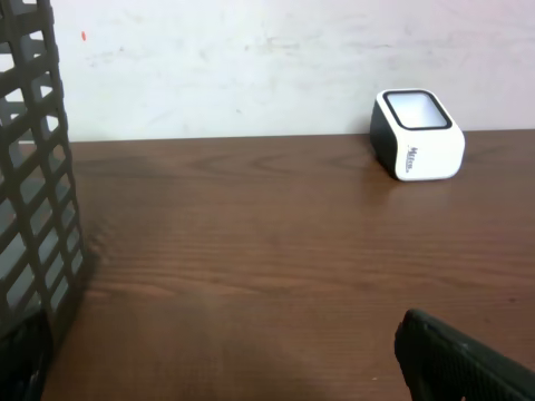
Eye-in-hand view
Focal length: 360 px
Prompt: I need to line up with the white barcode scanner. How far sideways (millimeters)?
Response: Right: 244 mm

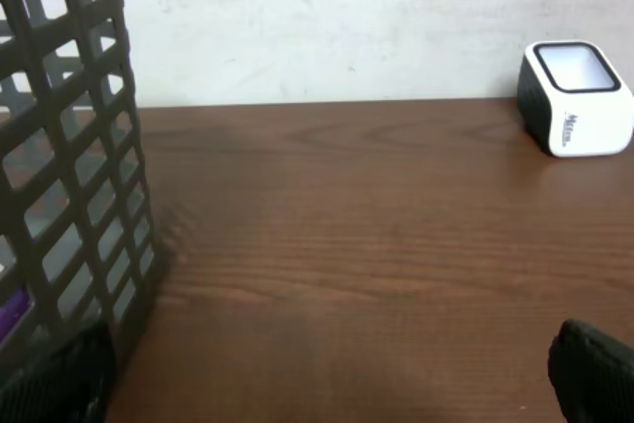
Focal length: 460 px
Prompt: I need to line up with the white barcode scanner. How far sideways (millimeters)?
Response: Right: 243 mm

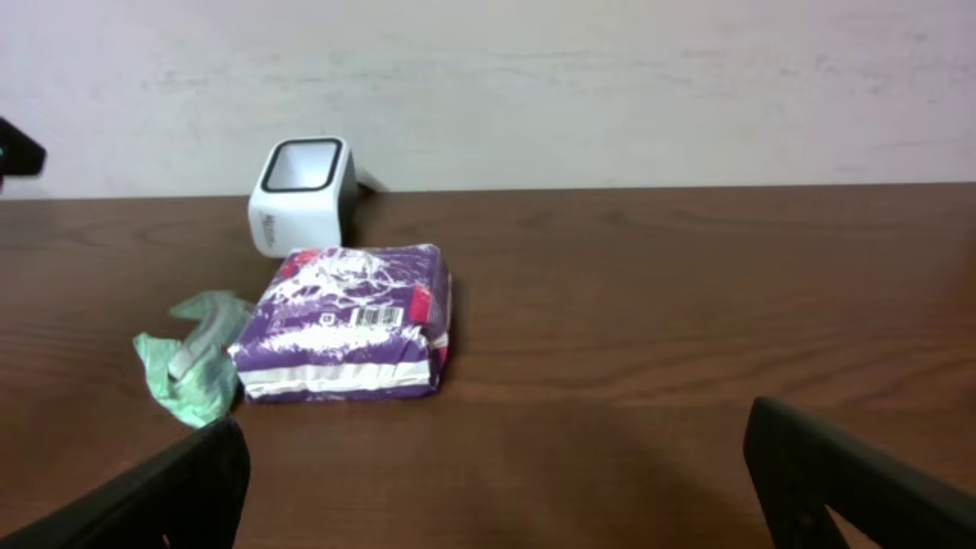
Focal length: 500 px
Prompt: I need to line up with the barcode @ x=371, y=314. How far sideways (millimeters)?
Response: Left: 72 mm

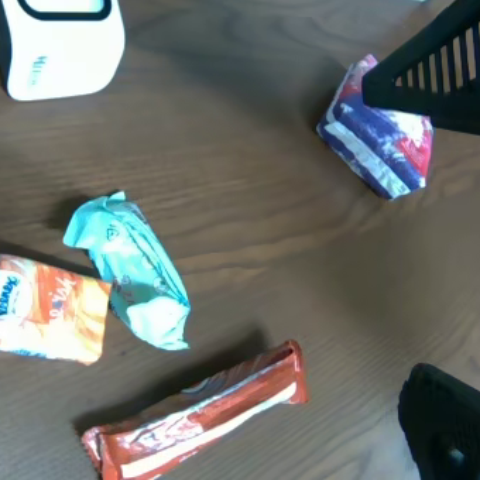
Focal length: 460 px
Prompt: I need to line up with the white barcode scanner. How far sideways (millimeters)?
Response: Left: 91 mm

